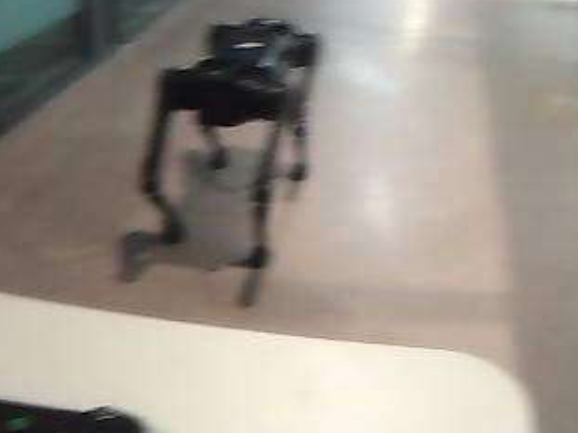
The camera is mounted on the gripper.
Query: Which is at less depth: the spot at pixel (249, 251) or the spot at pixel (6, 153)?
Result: spot at pixel (249, 251)
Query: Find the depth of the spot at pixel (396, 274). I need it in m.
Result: 2.07
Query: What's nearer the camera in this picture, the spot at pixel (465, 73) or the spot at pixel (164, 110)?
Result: spot at pixel (164, 110)
